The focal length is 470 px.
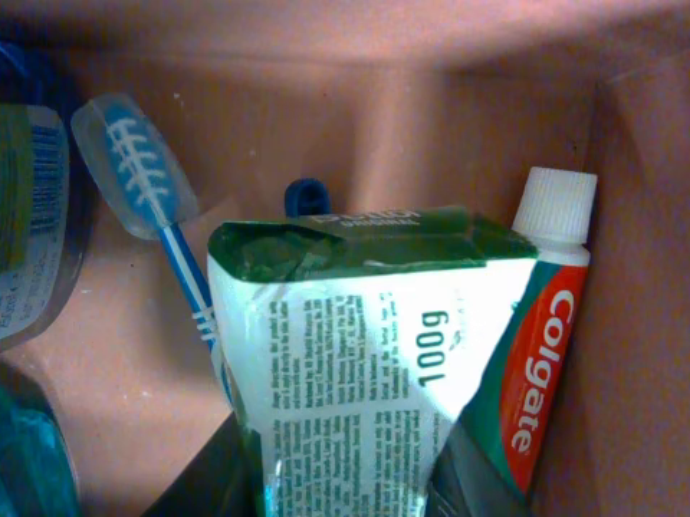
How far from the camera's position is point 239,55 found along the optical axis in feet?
0.418

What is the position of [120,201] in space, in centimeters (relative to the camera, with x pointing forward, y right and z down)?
(11.4, -5.6, -1.4)

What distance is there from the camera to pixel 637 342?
107mm

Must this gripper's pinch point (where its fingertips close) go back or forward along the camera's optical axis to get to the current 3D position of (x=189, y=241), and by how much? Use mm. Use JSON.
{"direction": "forward", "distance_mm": 42}

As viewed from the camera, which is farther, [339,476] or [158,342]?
[158,342]

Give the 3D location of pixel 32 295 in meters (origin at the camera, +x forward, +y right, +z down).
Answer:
(0.113, -0.079, 0.009)

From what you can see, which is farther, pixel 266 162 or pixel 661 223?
pixel 266 162

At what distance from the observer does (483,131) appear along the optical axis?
0.439ft

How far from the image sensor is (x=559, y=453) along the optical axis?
137 mm

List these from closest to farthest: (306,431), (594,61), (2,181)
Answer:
(306,431)
(2,181)
(594,61)

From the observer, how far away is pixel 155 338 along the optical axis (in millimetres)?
143

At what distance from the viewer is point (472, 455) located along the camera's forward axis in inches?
2.78

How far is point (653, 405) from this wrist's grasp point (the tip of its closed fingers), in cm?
7.0

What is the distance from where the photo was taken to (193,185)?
0.135 m

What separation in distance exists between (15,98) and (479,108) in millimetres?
116

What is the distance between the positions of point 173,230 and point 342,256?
0.074m

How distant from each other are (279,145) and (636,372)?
0.105 metres

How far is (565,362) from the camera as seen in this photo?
13.7 centimetres

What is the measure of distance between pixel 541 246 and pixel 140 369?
123 millimetres

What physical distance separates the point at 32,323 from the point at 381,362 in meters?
0.108

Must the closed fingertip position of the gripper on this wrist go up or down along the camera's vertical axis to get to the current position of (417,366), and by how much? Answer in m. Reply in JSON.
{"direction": "up", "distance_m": 0.020}

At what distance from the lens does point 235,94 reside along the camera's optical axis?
131mm

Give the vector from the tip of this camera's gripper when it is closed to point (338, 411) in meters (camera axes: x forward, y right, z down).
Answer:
(-0.033, 0.005, -0.014)

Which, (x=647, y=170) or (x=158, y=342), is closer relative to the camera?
(x=647, y=170)

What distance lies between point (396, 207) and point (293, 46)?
5.2cm

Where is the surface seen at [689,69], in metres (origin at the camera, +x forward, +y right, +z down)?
(0.096, 0.069, -0.038)

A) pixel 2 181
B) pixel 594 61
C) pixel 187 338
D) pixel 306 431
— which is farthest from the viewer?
pixel 187 338
